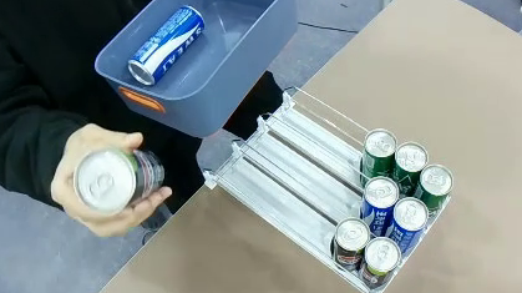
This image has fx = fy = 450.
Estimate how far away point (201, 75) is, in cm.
65.6
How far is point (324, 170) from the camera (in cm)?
82.7
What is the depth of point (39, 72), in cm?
61.9
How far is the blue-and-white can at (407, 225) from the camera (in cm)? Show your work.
True size ~ 4.8 cm
Endpoints: (392, 218), (422, 232)
Size in pixels = sqrt((422 - 392)**2 + (232 - 218)**2) = 33 px
Depth = focal length * true size / size in pixels = 450 * 4.8 / 33 = 65.5 cm
